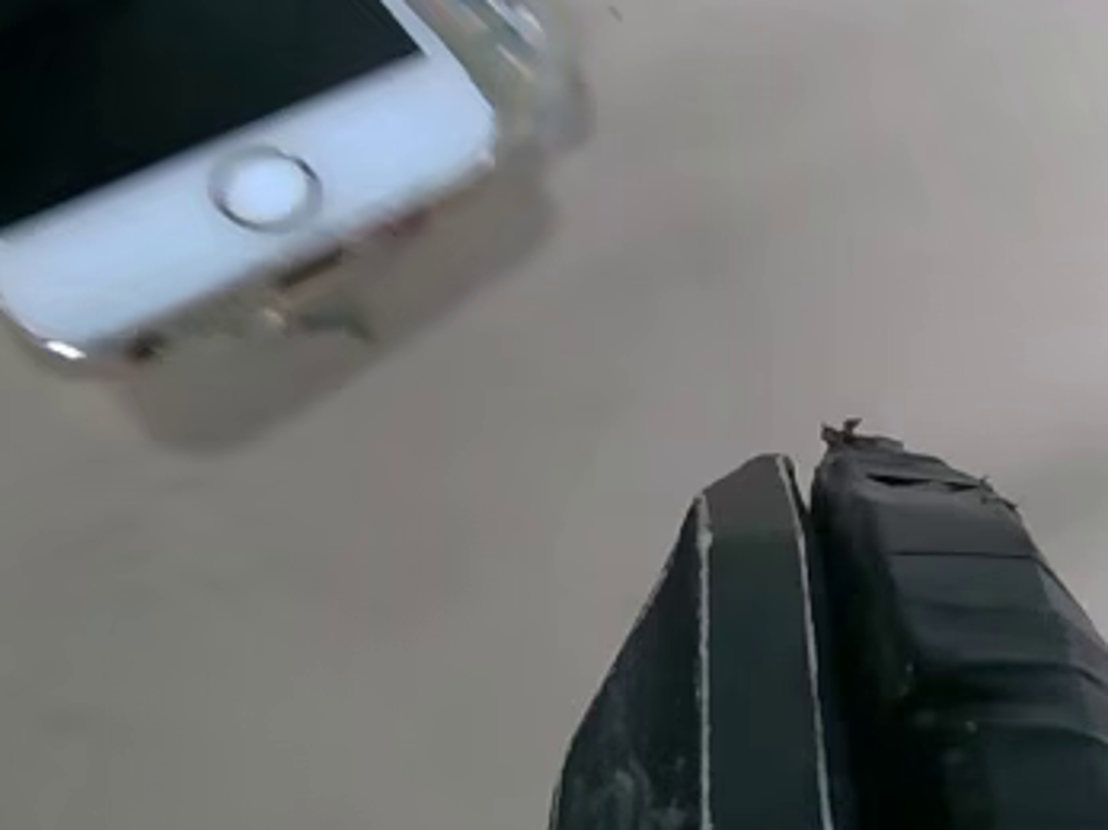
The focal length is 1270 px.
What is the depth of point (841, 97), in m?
0.16
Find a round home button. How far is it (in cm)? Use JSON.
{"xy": [263, 189], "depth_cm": 13.4}
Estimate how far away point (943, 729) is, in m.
0.06
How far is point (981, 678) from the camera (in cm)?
6.4
